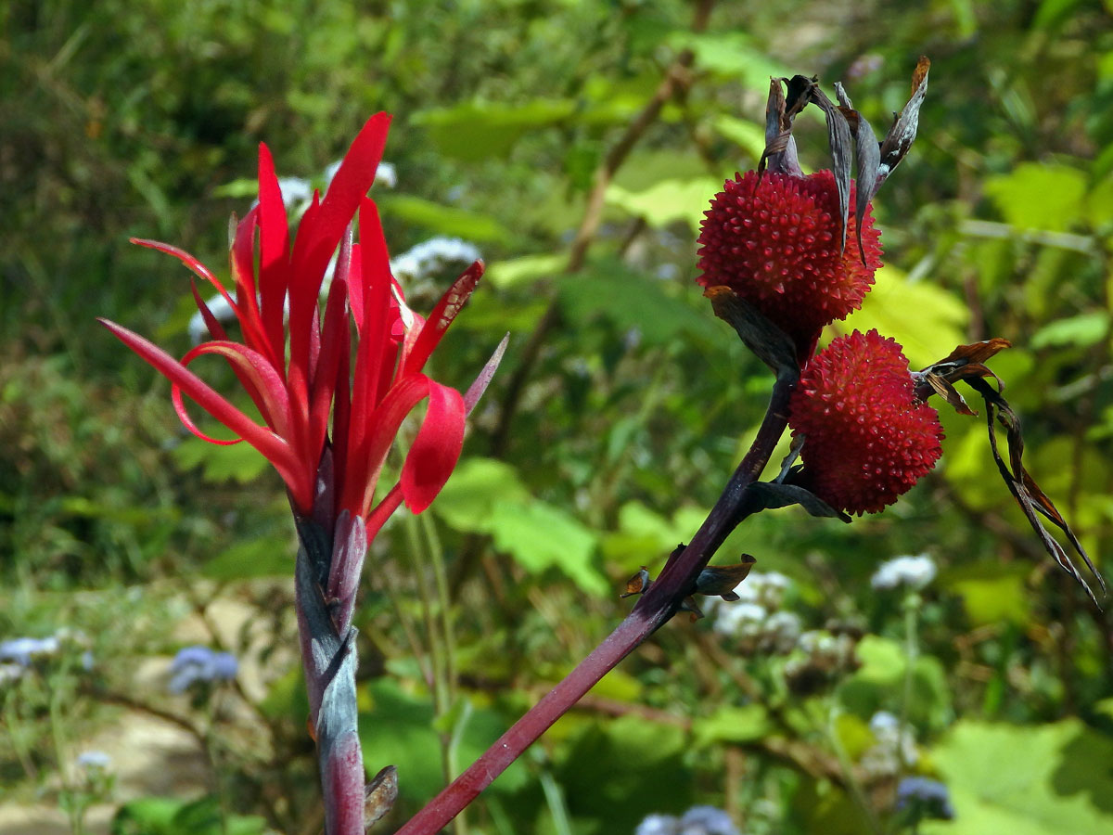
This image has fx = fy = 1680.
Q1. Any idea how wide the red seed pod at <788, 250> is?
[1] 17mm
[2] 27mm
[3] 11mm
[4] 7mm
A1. 2

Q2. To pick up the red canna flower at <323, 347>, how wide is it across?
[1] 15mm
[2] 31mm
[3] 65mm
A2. 3

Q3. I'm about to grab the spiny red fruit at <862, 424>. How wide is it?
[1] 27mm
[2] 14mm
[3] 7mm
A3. 1

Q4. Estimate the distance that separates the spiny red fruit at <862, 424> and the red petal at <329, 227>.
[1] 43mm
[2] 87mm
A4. 2

